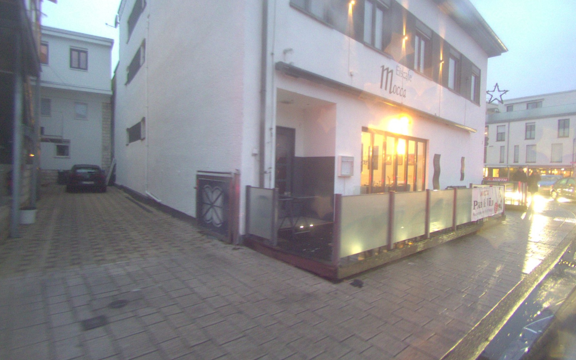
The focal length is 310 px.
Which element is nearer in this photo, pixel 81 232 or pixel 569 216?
pixel 81 232

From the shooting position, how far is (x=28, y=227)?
6.66m

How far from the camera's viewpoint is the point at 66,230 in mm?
6506

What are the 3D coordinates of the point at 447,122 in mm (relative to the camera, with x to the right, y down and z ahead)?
(6273, -2176, 12080)

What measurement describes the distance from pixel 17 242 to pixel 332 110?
680 centimetres

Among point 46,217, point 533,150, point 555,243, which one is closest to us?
point 555,243

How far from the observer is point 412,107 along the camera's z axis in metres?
9.45

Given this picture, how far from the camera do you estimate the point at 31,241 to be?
5.64 meters

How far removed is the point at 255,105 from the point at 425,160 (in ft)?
26.0

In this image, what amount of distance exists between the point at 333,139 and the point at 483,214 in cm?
441

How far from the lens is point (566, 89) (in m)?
41.4

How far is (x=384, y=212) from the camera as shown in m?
4.85

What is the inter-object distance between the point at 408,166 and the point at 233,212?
8690 millimetres

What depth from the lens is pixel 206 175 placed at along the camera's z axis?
6854 millimetres

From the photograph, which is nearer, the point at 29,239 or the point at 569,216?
the point at 29,239

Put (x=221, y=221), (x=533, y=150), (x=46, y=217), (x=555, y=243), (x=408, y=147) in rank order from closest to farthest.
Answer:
1. (x=221, y=221)
2. (x=555, y=243)
3. (x=46, y=217)
4. (x=408, y=147)
5. (x=533, y=150)

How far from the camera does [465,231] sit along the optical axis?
7.08m

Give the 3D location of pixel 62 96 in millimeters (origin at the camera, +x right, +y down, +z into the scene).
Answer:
(-15041, -5360, 20337)

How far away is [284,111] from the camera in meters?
7.63

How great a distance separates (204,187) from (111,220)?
10.1 ft

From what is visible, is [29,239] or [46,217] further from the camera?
[46,217]

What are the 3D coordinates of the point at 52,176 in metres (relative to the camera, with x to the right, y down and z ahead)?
(-15.71, -0.22, 20.40)

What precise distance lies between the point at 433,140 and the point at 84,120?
2195 centimetres
